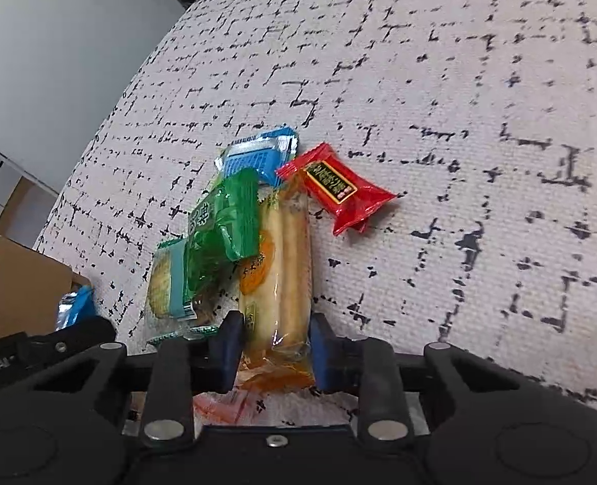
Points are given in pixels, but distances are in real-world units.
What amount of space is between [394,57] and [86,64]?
1.375m

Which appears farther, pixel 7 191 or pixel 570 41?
pixel 7 191

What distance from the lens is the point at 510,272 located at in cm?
13.5

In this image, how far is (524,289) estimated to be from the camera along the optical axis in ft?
0.424

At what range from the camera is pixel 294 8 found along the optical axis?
32.2 cm

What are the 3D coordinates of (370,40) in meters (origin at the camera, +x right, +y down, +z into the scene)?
(0.054, -0.145, 0.247)

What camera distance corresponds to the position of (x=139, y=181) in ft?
1.100

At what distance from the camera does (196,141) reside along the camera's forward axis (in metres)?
0.315

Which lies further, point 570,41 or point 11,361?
point 570,41

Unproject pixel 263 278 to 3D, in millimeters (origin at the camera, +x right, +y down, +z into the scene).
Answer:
(-14, 14, 149)

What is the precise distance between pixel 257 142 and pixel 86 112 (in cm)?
132.3

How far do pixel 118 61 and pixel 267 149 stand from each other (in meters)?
1.385

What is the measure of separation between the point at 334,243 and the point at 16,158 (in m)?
1.387

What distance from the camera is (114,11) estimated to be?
1156 mm

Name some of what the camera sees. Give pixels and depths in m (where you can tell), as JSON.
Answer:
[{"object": "clear-wrapped long biscuit pack", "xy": [284, 269]}, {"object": "green wrapper", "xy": [223, 218], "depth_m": 0.180}, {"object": "red packet", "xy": [335, 191], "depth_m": 0.182}]

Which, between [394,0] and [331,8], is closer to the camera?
[394,0]

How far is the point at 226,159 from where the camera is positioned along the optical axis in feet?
0.790

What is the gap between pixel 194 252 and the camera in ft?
0.636
